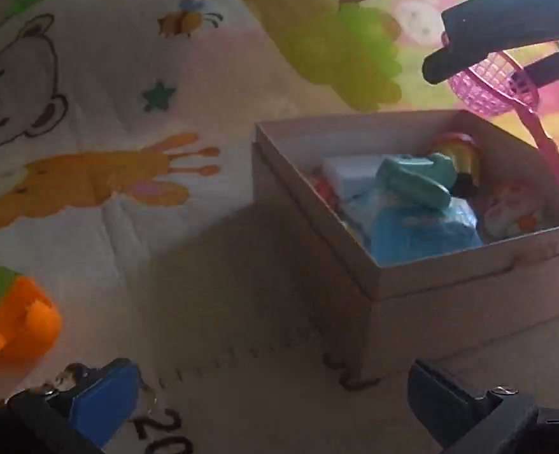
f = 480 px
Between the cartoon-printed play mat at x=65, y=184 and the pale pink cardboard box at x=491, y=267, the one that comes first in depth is the pale pink cardboard box.
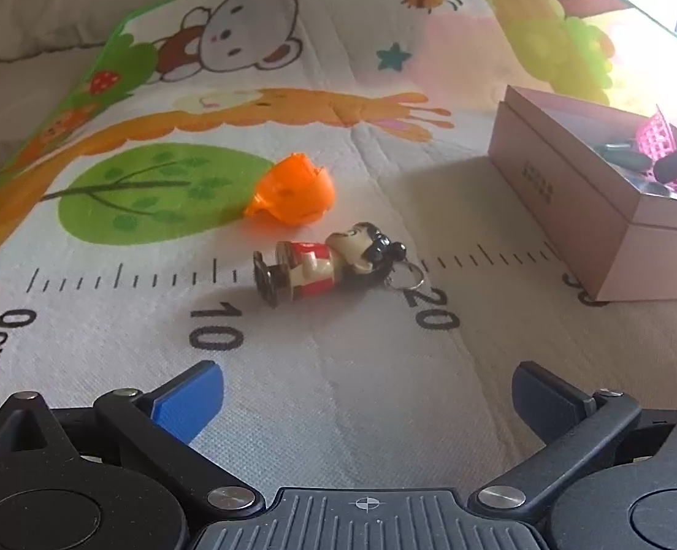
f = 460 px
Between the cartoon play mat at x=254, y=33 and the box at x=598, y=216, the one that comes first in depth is the box.
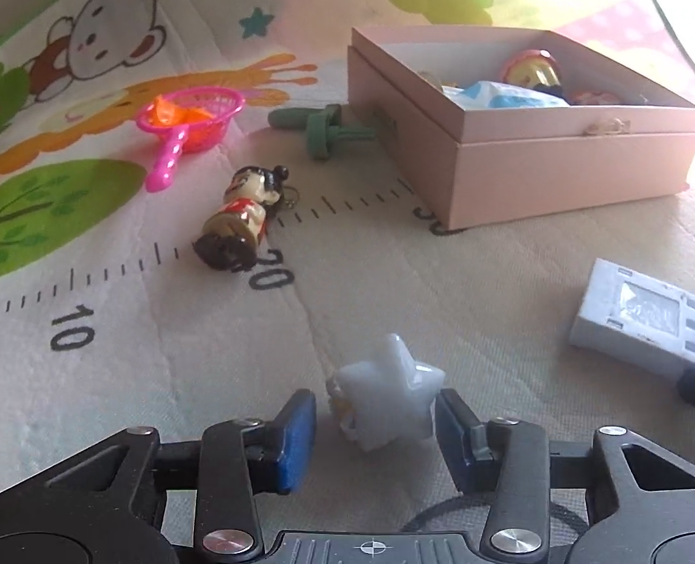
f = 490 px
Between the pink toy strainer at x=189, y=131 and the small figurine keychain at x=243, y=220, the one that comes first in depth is the small figurine keychain.
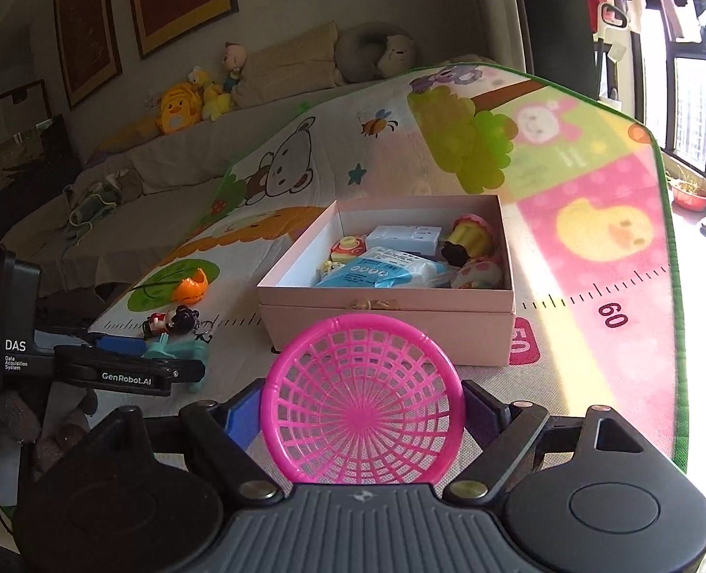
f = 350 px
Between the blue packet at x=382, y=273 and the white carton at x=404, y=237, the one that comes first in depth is the blue packet.
